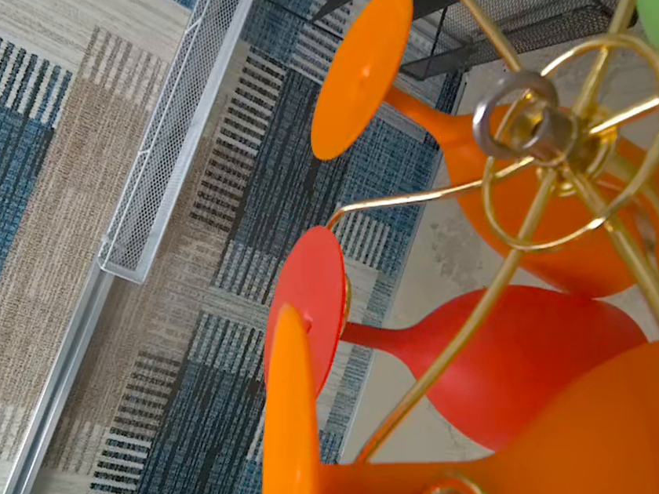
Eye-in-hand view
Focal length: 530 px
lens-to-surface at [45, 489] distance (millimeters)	683
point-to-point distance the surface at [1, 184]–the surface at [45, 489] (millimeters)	374
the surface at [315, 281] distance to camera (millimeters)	217
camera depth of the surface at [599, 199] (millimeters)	130
